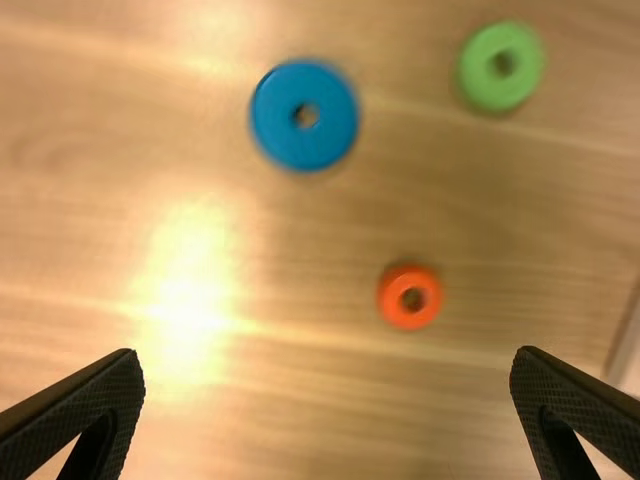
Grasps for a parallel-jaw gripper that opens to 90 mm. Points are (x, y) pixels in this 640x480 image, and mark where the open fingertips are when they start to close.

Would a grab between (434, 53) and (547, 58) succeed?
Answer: Yes

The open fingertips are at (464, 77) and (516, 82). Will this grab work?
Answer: No

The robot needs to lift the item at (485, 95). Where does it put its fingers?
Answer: [[465, 20], [515, 122]]

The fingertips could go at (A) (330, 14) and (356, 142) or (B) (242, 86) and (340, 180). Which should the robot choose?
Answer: B

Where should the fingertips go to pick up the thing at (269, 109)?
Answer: [[235, 106], [371, 135]]

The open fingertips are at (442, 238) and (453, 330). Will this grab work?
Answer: No

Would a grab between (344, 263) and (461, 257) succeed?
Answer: No

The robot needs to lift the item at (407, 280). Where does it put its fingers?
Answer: [[374, 326], [436, 258]]

